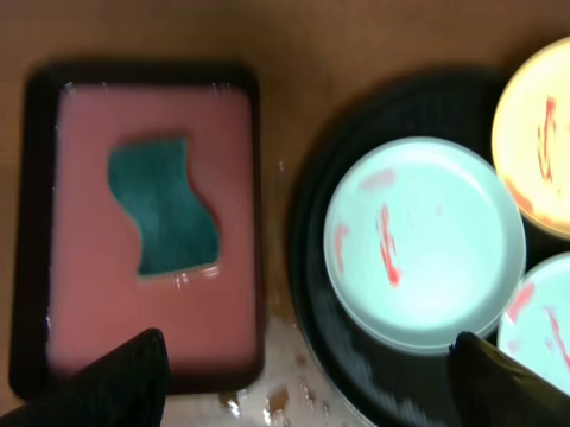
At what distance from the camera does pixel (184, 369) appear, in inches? Approximately 13.1 in.
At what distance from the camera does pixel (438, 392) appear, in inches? Approximately 13.2 in.
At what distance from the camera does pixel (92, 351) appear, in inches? Approximately 13.0 in.
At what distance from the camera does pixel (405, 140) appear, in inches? Approximately 13.4 in.
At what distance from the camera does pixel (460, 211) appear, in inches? Approximately 13.9 in.
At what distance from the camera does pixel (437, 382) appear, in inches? Approximately 13.3 in.
